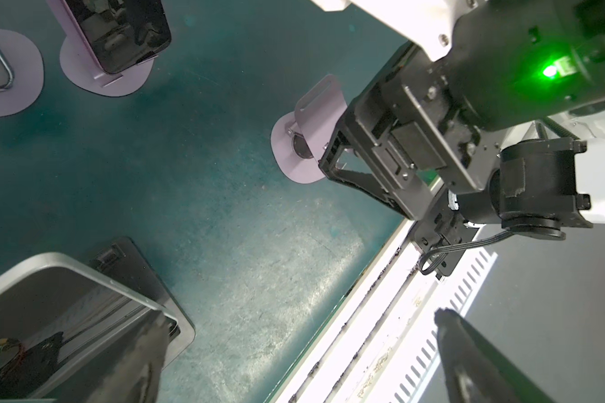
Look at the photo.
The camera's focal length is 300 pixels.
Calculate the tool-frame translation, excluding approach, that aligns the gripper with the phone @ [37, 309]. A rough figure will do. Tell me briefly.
Go 12 centimetres to the left and 3 centimetres down.

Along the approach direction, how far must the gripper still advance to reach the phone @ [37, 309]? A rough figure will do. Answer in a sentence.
Depth-wise, along the approach, the phone @ [37, 309] lies in front of the fingers by 3 centimetres.

